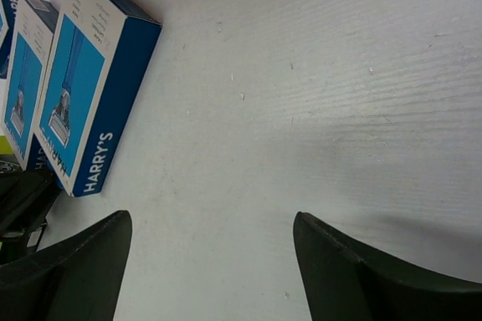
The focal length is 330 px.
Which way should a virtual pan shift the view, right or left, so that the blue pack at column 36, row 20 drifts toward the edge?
right
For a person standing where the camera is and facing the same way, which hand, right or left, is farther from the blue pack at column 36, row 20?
right
